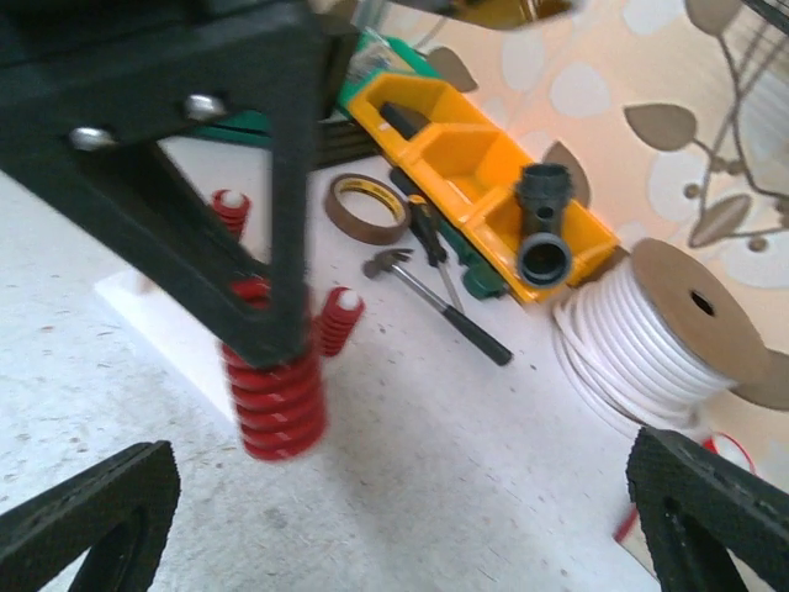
> How far apart sideways are the gripper tips and the tape roll near (354,227), and in what direction, in centimeters? Use signs: + is right.
-4.6
> Lateral offset, tool tip to the hammer, in centimeters? Count right as positive.
-1.1
> Compute the lateral displacement of the large spring near (280,403) from the center of the fingertips. Give it in centimeters. Count right as positive.
-3.7
> Would the gripper still be short of the tape roll near (354,227) after advancing 69cm in the direction it points? (Y/N)
N
